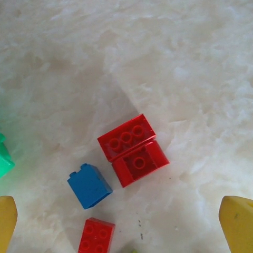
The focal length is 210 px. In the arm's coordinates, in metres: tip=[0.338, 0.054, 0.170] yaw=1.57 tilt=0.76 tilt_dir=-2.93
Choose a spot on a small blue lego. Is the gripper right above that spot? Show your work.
Small blue lego: at (89, 185)
Where the gripper would land: (144, 196)
Gap right in the picture ≈ -0.056 m
Gap up in the picture ≈ 0.013 m
Picture right, in the arm's axes = (cos(yaw), sin(yaw)) = (cos(1.57), sin(1.57)) = (0.001, 1.000)
Picture up, in the arm's axes = (-sin(yaw), cos(yaw)) = (-1.000, 0.001)
Move = gap right × picture right + gap up × picture up = -0.056 × (0.001, 1.000) + 0.013 × (-1.000, 0.001) = (-0.013, -0.056) m
New position = tip + move = (0.338, 0.054) + (-0.013, -0.056) = (0.325, -0.002) m
Length of the move = √((-0.013)² + (-0.056)²) = 0.057 m
Lined up (within 0.02 m)? 0.057 ≥ 0.02, so no
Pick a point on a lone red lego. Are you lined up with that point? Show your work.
Lone red lego: at (96, 235)
Where the gripper would land: (144, 196)
Gap right in the picture ≈ -0.052 m
Gap up in the picture ≈ -0.040 m
Picture right, in the arm's axes = (cos(yaw), sin(yaw)) = (cos(1.57), sin(1.57)) = (0.001, 1.000)
Picture up, in the arm's axes = (-sin(yaw), cos(yaw)) = (-1.000, 0.001)
Move = gap right × picture right + gap up × picture up = -0.052 × (0.001, 1.000) + (-0.040) × (-1.000, 0.001) = (0.040, -0.052) m
New position = tip + move = (0.338, 0.054) + (0.040, -0.052) = (0.378, 0.002) m
Length of the move = √(0.040² + (-0.052)²) = 0.066 m
Lined up (within 0.02 m)? 0.066 ≥ 0.02, so no
